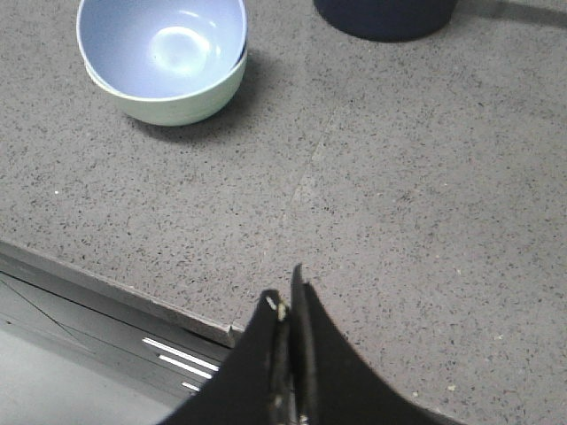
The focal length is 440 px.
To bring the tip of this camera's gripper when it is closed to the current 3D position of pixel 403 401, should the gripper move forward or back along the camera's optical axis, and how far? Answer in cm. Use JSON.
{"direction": "back", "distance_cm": 5.1}

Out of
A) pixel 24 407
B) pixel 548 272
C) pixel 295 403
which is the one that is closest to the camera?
pixel 295 403

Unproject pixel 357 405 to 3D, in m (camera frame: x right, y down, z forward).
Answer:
(0.011, 0.030, 0.065)

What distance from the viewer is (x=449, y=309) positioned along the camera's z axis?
0.29 metres

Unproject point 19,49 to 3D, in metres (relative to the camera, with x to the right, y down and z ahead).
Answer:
(-0.266, -0.156, 0.449)

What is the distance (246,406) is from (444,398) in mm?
238

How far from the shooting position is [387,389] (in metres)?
0.07

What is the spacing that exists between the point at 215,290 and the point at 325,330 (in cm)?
22.2

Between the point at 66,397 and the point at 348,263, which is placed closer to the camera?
the point at 348,263

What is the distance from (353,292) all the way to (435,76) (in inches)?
9.54

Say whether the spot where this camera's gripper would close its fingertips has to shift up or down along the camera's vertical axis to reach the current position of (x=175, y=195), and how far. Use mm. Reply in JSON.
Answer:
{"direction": "up", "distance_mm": 38}

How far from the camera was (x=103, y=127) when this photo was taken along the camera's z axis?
0.39 metres

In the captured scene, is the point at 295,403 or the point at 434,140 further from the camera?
the point at 434,140

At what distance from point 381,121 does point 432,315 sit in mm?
178

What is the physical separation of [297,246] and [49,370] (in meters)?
1.05

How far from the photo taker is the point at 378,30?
0.44 meters

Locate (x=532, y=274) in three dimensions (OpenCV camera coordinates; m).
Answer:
(0.176, 0.050, 0.307)

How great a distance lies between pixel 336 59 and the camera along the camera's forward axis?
0.44 meters

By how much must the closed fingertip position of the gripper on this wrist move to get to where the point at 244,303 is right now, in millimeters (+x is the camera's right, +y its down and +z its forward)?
(-27, 37, 180)

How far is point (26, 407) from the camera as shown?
105.6 cm

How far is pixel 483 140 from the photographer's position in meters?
0.38

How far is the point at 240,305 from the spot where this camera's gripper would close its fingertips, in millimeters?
185

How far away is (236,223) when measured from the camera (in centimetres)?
33.1

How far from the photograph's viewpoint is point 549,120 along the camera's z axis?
0.39 metres

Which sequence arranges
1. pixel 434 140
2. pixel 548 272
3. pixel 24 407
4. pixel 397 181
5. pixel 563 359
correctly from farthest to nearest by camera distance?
pixel 24 407
pixel 434 140
pixel 397 181
pixel 548 272
pixel 563 359

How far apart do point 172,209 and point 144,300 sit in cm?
7.3

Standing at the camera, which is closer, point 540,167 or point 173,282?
point 173,282
